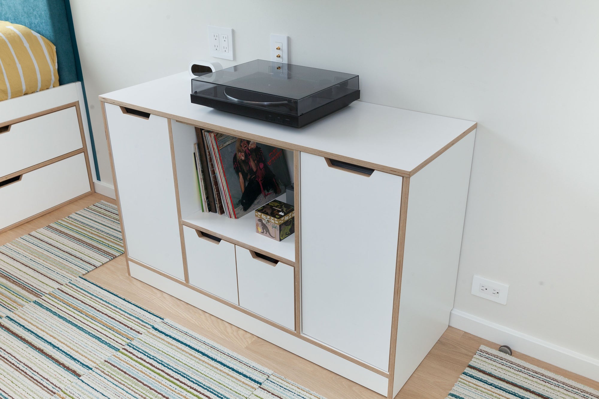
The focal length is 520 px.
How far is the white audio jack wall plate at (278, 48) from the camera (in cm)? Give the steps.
Edges: (278, 34), (279, 62)
Actual size ≈ 10.4 cm
Size in the image = √((279 - 278)² + (62 - 34)²) = 28 px
Depth = focal length × actual size / size in the image = 520 × 10.4 / 28 = 193.1 cm
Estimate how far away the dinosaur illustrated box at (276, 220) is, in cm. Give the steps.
Edges: (276, 199), (276, 240)
Actual size ≈ 13.9 cm
Size in the image = 240 - 199 = 41 px
Depth = focal length × actual size / size in the image = 520 × 13.9 / 41 = 176.3 cm
